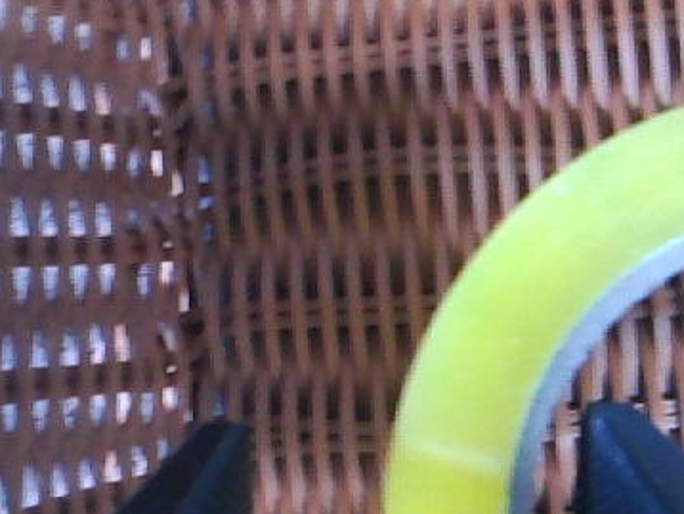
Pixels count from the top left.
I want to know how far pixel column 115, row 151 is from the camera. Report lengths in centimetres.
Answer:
About 17.8 cm.
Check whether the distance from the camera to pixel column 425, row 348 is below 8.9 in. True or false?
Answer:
true
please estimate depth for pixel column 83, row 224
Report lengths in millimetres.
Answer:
Approximately 170 mm.
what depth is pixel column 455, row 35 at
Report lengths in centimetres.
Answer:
It's 17.4 cm away.
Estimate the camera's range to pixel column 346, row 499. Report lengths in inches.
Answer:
Looks like 7.0 in.
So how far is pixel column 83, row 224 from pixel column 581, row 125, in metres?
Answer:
0.091 m
